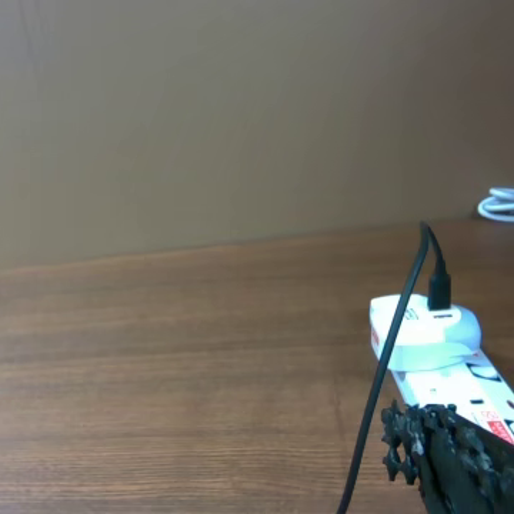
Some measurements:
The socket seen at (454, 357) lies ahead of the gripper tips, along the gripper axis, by 0.190 metres.
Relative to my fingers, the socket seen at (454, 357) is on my right.
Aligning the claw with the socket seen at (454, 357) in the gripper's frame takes 0.180 metres right and 0.125 metres down.
